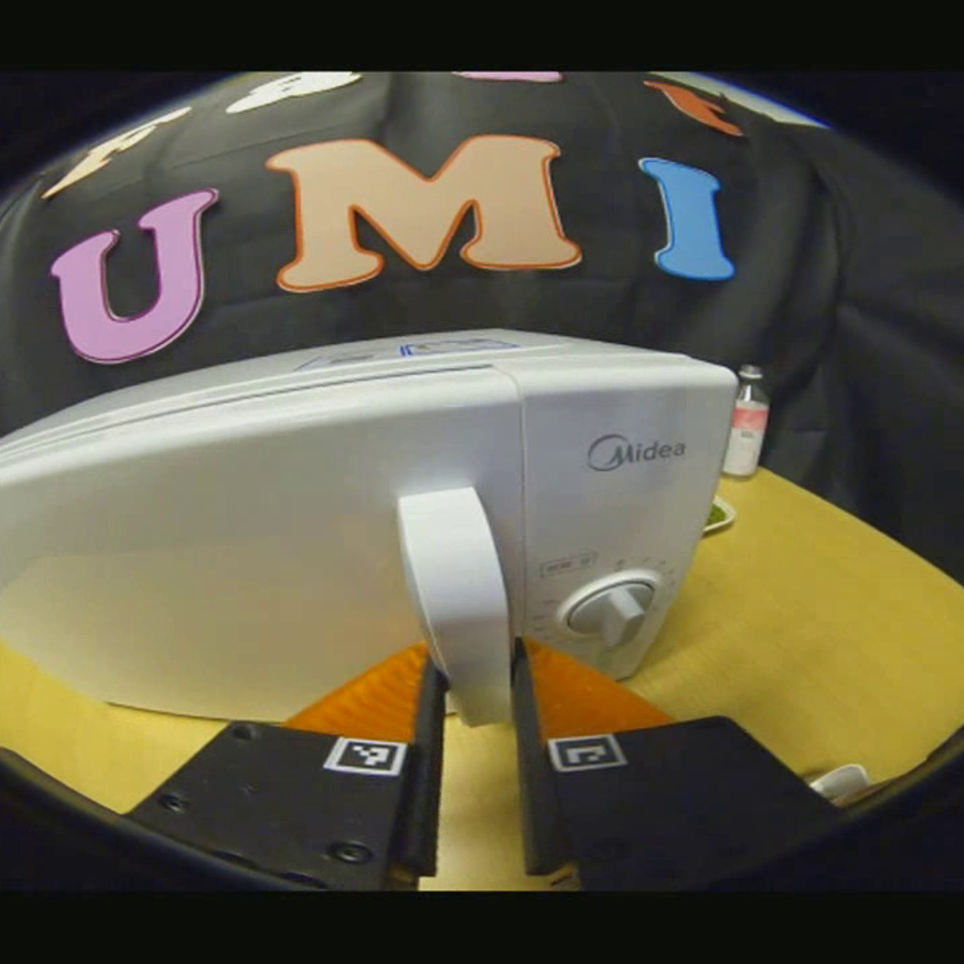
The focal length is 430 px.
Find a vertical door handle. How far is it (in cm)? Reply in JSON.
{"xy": [455, 591], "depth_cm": 9.7}
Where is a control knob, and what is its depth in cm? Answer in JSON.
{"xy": [608, 613], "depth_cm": 15.0}
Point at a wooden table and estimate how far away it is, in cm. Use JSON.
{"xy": [820, 604], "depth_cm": 25.6}
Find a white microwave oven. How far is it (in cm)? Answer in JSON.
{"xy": [260, 534], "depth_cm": 11.0}
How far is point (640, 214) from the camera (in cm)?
39.8
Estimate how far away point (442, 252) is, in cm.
40.6
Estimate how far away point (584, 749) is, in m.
0.065
